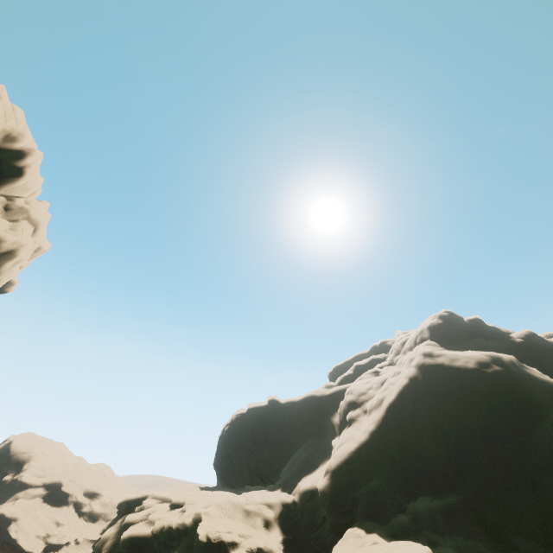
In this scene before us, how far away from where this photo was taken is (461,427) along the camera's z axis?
2380 cm

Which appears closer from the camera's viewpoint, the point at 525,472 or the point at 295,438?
the point at 525,472

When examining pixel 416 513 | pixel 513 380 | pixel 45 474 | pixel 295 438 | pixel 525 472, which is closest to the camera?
pixel 416 513

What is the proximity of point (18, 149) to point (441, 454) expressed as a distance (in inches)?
1838

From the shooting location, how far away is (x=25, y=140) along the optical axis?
25.4 m

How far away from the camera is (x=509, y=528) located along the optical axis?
18.8m

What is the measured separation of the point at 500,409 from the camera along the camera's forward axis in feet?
77.5

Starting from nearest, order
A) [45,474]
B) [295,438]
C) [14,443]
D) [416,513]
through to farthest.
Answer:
[416,513], [295,438], [45,474], [14,443]

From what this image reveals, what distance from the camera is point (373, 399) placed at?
3145 centimetres

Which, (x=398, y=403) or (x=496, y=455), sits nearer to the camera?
(x=496, y=455)

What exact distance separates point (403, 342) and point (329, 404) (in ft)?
52.4

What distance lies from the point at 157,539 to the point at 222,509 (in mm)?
6881

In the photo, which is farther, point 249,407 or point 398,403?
point 249,407

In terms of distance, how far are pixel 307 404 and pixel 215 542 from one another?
25.3 m

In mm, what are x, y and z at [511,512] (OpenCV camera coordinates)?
(16438, 16560, 19375)

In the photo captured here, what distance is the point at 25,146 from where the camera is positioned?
2592cm

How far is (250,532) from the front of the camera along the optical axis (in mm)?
21219

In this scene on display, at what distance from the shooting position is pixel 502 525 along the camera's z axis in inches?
739

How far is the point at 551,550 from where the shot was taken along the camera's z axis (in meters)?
17.7

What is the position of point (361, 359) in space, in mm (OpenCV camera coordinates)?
(17440, 16908, 56656)

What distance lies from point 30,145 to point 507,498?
164 ft

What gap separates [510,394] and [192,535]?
28617mm

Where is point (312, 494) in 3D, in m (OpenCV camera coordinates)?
(3.34, 20.32, 25.75)
